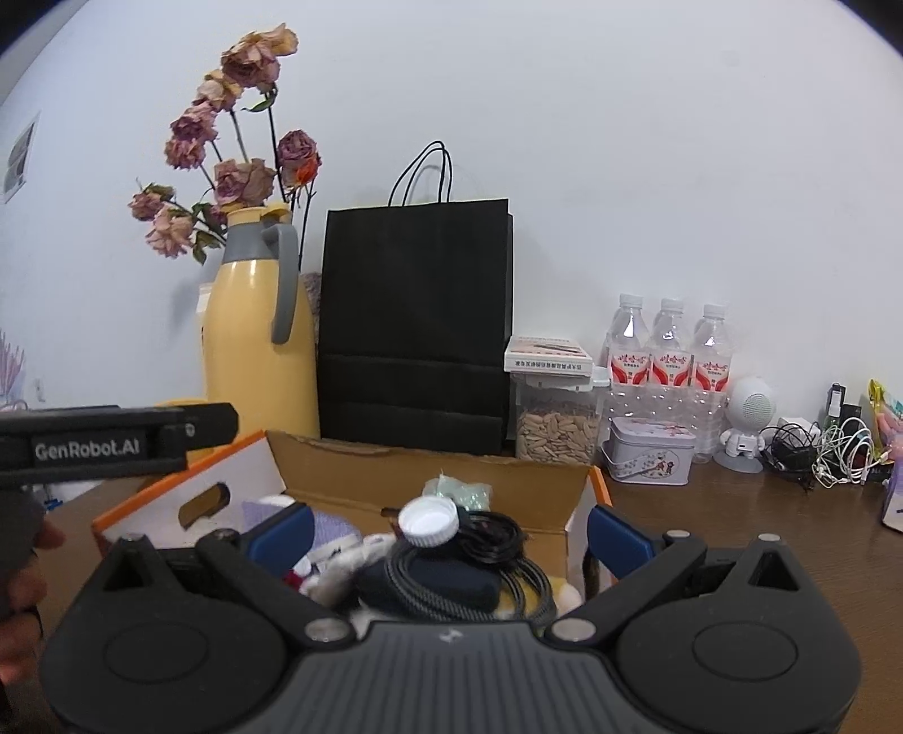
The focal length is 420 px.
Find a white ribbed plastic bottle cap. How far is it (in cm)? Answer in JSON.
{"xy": [428, 521], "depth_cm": 20.6}
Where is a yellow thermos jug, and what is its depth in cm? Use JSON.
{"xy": [258, 322], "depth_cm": 40.9}
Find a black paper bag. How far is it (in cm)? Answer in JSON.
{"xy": [418, 284], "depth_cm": 50.8}
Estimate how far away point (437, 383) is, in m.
0.525
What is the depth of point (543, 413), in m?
0.494
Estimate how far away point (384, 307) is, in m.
0.527
